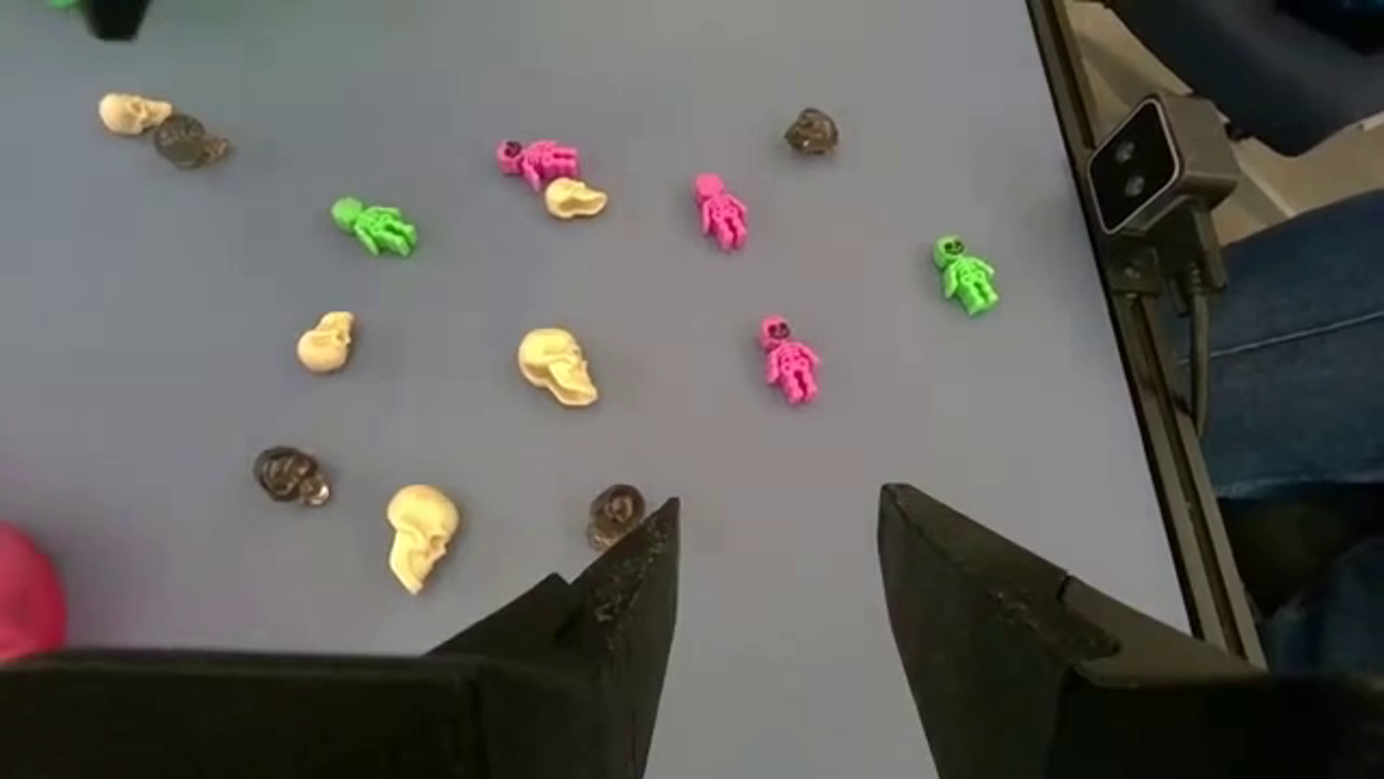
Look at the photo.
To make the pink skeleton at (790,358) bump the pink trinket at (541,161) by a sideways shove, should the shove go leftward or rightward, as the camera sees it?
leftward
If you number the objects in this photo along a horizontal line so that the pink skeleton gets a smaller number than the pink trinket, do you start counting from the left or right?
right
